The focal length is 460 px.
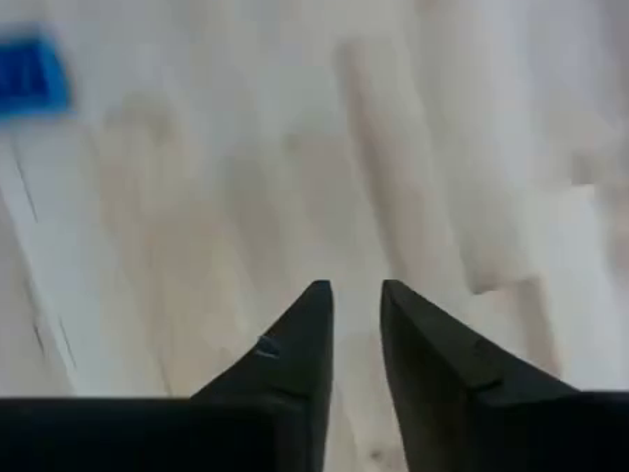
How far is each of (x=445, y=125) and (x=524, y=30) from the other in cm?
6.1

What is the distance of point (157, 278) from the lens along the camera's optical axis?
222 millimetres

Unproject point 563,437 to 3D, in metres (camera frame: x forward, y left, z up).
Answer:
(0.040, -0.022, -0.018)

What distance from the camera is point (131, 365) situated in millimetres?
228

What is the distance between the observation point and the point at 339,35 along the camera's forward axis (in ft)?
0.695

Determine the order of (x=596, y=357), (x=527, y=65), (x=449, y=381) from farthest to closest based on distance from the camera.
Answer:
1. (x=596, y=357)
2. (x=527, y=65)
3. (x=449, y=381)

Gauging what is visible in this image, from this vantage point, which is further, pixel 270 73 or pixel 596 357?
pixel 596 357

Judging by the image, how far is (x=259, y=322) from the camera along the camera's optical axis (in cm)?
23.1

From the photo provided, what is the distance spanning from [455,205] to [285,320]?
0.171 metres

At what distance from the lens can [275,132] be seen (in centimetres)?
21.6

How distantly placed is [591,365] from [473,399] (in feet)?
0.810

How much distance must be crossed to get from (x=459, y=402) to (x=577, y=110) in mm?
222

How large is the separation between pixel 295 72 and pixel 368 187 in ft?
0.213

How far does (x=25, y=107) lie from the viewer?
0.666 feet

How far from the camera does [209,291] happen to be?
0.226 metres

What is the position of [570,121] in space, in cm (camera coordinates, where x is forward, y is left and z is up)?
(23.0, -13.2, 5.9)

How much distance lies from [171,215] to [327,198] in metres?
0.075

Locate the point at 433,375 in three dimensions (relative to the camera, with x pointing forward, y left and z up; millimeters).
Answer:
(70, -18, -22)

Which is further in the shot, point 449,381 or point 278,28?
point 278,28

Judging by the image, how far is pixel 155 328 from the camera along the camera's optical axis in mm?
226

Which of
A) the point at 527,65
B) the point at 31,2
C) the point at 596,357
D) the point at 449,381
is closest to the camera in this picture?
the point at 449,381

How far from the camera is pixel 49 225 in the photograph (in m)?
0.213
